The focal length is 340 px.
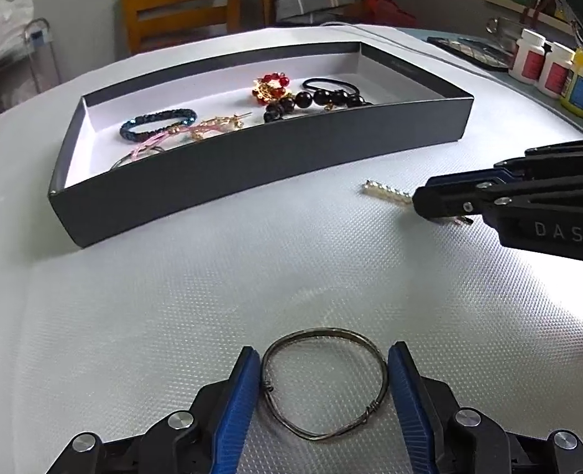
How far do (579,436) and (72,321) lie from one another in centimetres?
24.1

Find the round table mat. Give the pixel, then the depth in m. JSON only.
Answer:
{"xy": [159, 319], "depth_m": 0.141}

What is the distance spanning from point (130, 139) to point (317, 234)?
0.601 ft

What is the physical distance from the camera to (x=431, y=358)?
12.4cm

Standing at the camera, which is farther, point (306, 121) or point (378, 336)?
point (306, 121)

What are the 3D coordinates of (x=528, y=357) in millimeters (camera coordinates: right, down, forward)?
(105, 52, 118)

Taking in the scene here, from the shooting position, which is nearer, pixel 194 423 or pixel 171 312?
pixel 194 423

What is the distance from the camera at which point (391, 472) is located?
9.3 centimetres

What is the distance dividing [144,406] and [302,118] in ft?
0.523

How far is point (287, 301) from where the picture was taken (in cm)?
14.6

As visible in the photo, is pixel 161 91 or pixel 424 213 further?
pixel 161 91

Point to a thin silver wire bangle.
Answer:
[325, 381]

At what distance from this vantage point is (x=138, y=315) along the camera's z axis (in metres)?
0.142

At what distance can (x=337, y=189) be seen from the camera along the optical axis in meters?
0.200

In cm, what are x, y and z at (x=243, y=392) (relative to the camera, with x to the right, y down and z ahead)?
(-1.5, 4.5, 9.3)

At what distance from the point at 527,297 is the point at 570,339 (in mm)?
33

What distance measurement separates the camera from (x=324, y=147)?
0.203 meters

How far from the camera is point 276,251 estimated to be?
6.57 inches

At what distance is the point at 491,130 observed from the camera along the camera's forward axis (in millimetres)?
273

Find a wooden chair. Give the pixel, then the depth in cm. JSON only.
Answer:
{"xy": [182, 14], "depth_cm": 96.3}
